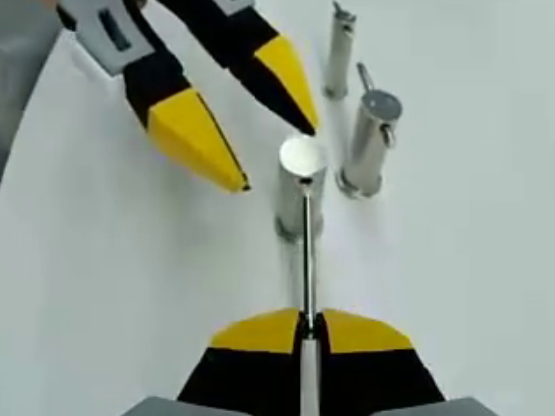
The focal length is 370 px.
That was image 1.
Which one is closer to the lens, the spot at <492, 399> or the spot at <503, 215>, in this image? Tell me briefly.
The spot at <492, 399> is the nearer one.
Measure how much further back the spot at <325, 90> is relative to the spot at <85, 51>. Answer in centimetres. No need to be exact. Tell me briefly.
Roughly 11 centimetres.
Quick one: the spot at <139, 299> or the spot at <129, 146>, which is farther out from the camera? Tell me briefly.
The spot at <129, 146> is farther.
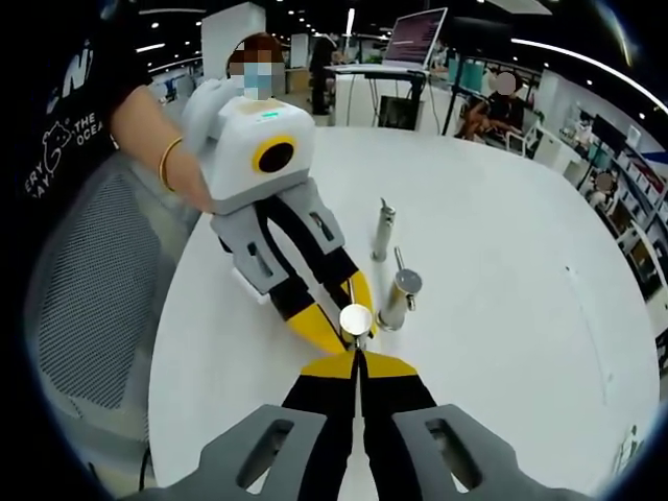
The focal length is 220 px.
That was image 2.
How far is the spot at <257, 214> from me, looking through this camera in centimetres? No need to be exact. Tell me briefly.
That's 14 centimetres.
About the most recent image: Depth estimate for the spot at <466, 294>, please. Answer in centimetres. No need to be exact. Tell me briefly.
It's 21 centimetres away.
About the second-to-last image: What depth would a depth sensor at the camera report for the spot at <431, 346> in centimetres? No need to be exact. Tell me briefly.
About 17 centimetres.
